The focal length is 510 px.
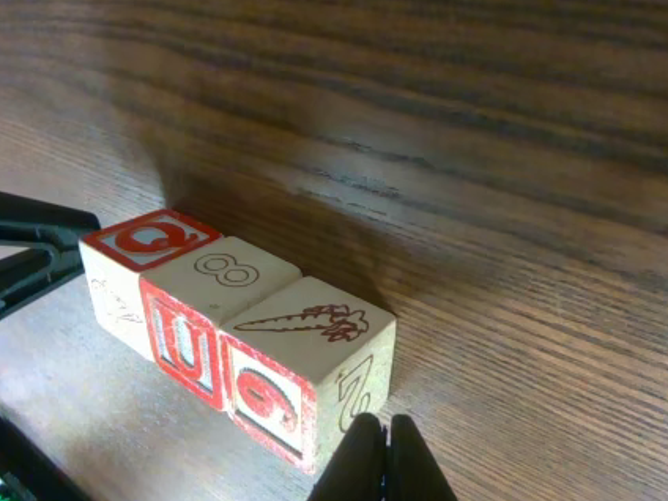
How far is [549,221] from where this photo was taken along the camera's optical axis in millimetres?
90

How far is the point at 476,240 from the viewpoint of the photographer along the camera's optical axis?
3.97 inches

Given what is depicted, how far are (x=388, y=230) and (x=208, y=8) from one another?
70 millimetres

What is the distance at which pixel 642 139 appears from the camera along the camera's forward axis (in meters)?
0.075

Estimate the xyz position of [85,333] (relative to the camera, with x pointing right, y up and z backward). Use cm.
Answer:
(-12.2, -4.1, -26.4)

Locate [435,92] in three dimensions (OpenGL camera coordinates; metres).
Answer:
(0.019, 0.030, -0.095)

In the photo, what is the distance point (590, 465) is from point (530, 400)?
0.018 metres

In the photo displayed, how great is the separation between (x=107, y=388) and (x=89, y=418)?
58mm

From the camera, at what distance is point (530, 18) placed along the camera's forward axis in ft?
0.262

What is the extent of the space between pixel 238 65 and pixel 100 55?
6.5 centimetres

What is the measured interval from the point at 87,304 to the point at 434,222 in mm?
199

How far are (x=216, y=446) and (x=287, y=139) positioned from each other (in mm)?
145

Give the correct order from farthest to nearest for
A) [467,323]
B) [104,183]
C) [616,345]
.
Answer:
[104,183], [467,323], [616,345]

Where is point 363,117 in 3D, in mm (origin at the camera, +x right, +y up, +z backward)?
(6, 28, -108)

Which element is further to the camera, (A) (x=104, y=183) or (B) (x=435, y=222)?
(A) (x=104, y=183)

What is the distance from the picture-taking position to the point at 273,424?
11.4 centimetres

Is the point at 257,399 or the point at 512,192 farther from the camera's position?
the point at 257,399

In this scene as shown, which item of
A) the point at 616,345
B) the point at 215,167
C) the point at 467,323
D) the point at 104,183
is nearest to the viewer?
the point at 616,345

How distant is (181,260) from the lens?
137mm

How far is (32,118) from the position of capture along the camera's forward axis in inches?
8.42

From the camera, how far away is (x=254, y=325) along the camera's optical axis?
0.116 m

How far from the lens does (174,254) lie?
0.139m

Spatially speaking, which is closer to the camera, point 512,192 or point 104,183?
point 512,192
